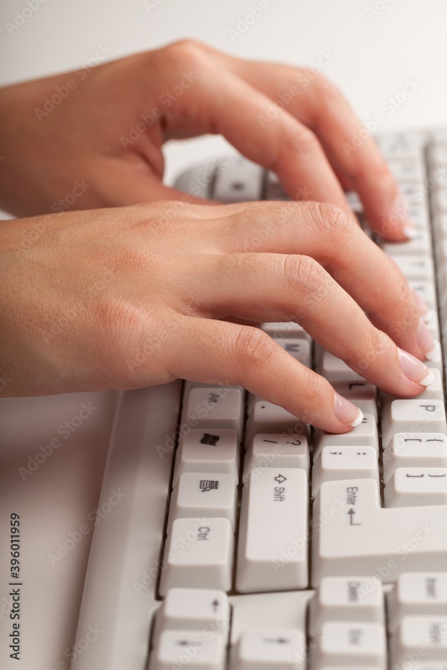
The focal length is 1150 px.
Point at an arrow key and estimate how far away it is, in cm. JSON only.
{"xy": [193, 612], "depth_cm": 30.6}
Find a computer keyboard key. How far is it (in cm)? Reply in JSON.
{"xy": [273, 532], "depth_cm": 32.2}
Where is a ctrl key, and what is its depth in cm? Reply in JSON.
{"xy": [198, 555], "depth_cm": 31.7}
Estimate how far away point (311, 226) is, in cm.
37.3
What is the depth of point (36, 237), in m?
0.38
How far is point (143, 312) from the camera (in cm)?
35.4
